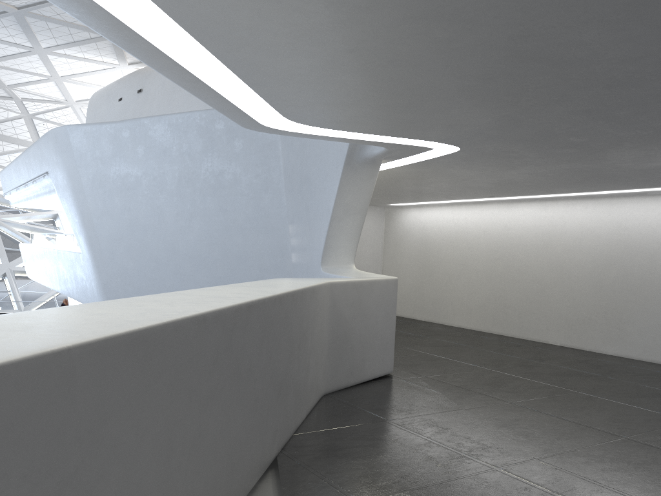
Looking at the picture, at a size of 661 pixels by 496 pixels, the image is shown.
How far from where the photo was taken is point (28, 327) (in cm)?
272

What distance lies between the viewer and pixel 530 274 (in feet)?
51.6

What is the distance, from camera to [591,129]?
294 inches

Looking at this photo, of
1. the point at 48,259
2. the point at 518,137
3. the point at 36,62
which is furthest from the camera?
the point at 36,62

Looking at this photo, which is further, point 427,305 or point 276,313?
point 427,305

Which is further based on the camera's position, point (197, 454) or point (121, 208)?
point (121, 208)

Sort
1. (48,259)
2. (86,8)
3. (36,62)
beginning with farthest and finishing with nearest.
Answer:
1. (36,62)
2. (48,259)
3. (86,8)

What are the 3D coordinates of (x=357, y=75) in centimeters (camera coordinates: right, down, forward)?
(26, -163, 544)

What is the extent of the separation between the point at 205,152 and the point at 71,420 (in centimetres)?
1379

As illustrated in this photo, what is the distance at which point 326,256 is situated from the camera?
39.4ft

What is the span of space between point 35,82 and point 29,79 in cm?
53

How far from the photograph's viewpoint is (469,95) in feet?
20.0

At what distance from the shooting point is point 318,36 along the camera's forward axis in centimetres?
446

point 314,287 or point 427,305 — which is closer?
point 314,287

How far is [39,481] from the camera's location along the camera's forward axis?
2.18 metres

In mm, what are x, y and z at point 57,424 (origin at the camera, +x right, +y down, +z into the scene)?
(-1082, 700, 2271)

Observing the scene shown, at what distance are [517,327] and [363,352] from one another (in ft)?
26.8

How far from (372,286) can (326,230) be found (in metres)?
2.54

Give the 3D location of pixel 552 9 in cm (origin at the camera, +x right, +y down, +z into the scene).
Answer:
(153, -164, 394)

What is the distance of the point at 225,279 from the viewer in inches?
594

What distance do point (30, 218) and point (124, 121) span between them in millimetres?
31055

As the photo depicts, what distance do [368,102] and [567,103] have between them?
2.21 meters

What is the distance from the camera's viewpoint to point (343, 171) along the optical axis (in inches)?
424
